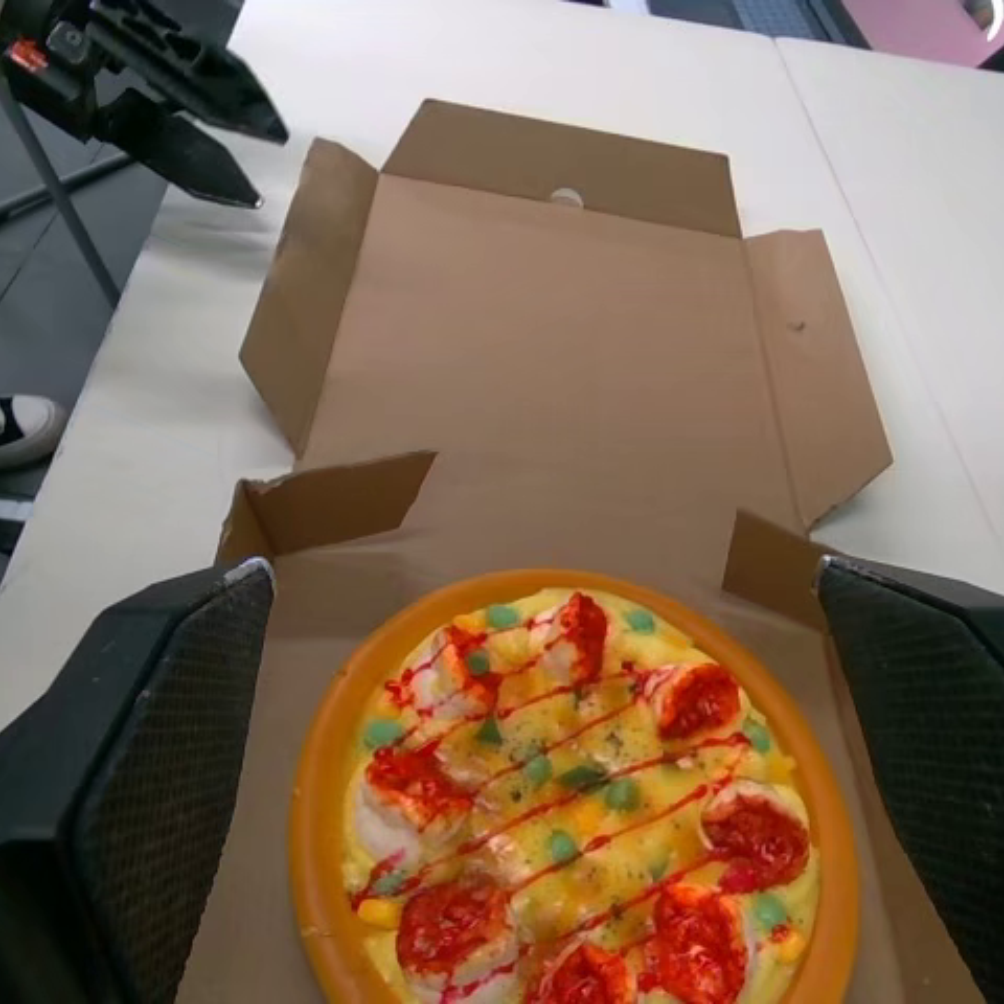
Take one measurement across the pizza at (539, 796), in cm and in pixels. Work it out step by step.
Actual size ≈ 14.1 cm
Edge pixels: (346, 796), (800, 796)
Apparent size = 800 - 346 = 454 px
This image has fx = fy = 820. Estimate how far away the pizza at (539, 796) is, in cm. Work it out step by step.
Depth = focal length · actual size / apparent size = 820 · 14.1 / 454 = 25.5 cm
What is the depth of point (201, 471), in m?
0.320
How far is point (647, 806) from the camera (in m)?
0.250
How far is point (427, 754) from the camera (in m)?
0.248
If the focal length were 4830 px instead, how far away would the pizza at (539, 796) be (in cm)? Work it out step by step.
Depth = focal length · actual size / apparent size = 4830 · 14.1 / 454 = 150.0 cm
